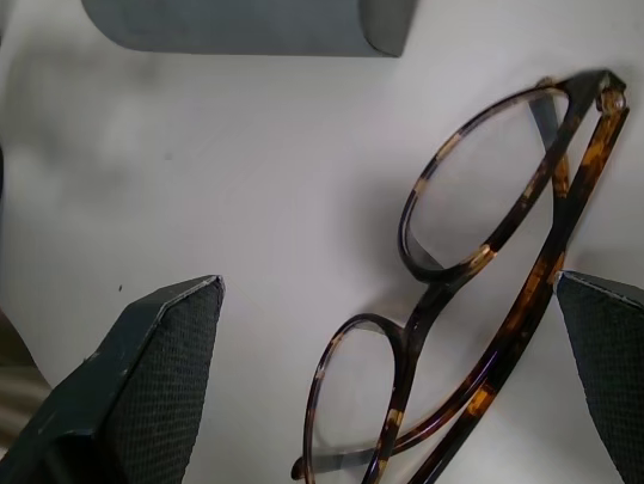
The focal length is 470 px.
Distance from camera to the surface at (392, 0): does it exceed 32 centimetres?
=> no
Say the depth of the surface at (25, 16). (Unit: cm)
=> 35.6 centimetres
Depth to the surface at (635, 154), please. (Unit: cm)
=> 10.7 centimetres
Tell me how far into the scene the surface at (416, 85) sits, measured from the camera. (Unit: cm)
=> 14.8 centimetres
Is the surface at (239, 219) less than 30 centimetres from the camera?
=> yes
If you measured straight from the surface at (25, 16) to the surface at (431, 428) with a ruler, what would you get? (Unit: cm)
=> 40.3 centimetres
